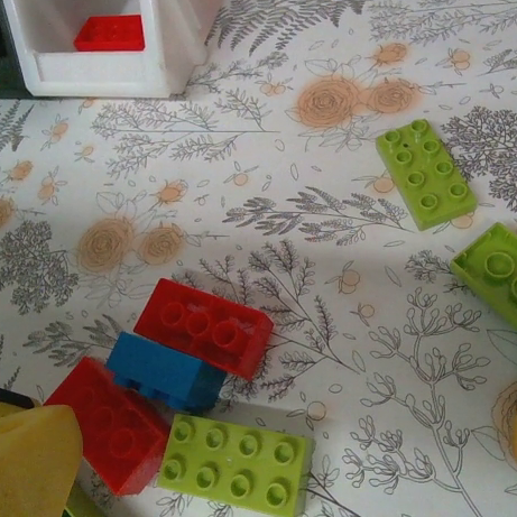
Operator: After mirroring the image left-to-right, would the lime brick @ (506, 273) sit to the right or left of the lime green lego @ (237, 465)?
Robot: left
Operator: Which direction, right or left from the camera's perspective, does the red lego @ (187, 320) travel if someone pushes it directly toward the lime brick @ (506, 273)?
Robot: right
